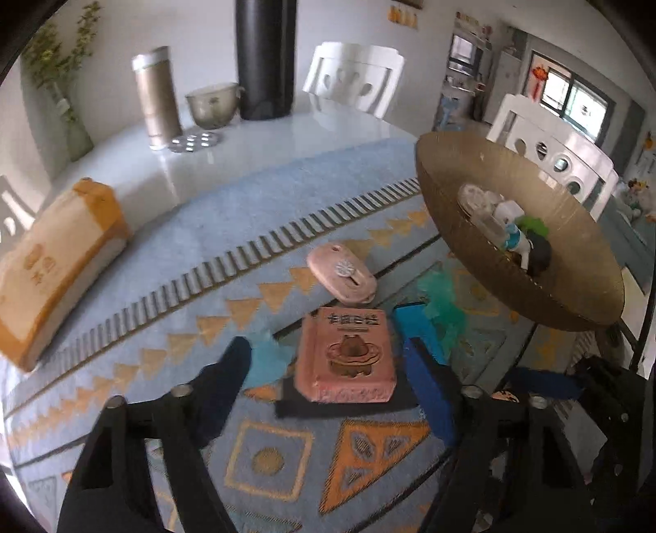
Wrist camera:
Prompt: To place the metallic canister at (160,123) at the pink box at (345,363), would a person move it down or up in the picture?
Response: Down.

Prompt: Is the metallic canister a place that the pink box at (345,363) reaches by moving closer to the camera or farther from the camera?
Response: Farther.

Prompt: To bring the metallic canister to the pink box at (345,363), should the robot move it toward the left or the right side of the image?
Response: Right.

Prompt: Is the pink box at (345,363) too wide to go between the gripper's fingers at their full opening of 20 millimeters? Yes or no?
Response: Yes.

